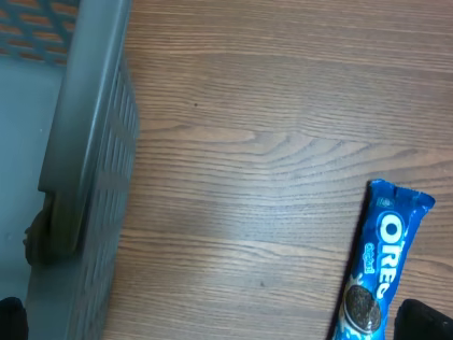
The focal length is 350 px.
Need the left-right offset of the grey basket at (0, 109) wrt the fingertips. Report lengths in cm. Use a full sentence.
To be in line with the grey basket at (0, 109), the fingertips should slide 23.1cm to the left.
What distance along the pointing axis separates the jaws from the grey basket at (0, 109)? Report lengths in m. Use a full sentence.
The forward offset of the grey basket at (0, 109) from the gripper's fingertips along the tool axis is 0.319m.
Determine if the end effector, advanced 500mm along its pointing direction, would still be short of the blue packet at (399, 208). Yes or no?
No.
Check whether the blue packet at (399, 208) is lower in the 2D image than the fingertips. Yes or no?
No.
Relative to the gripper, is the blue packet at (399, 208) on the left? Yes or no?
No.
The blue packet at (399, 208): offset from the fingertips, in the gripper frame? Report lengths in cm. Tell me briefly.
It's 20.2cm to the right, 10.0cm down and 25.0cm forward.
